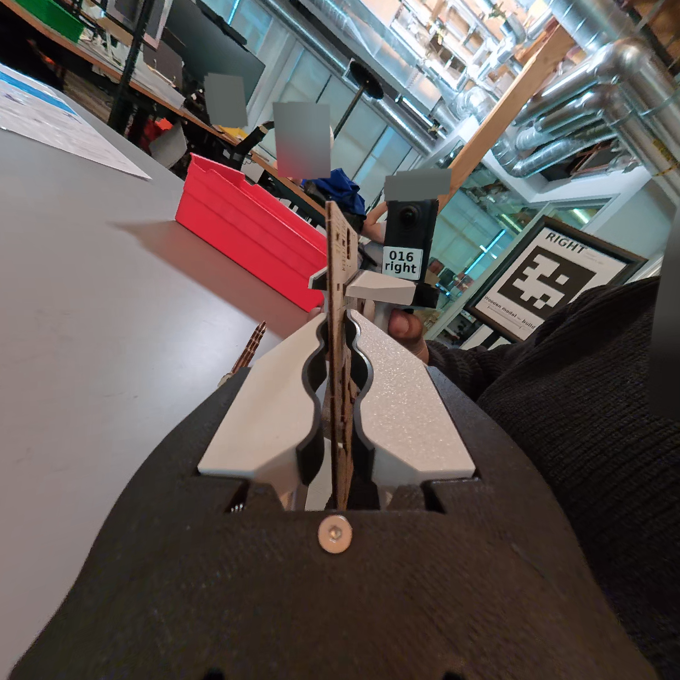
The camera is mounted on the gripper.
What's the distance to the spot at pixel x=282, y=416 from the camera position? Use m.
Approximately 0.077 m.
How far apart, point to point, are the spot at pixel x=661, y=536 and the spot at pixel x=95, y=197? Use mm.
My estimate is 604 mm.
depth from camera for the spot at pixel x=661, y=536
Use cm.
Maybe 15.9 cm.
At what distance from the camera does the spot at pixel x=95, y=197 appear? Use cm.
36.1 cm.
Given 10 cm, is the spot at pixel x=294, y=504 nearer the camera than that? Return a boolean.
false
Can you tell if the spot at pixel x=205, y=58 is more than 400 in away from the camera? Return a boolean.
false
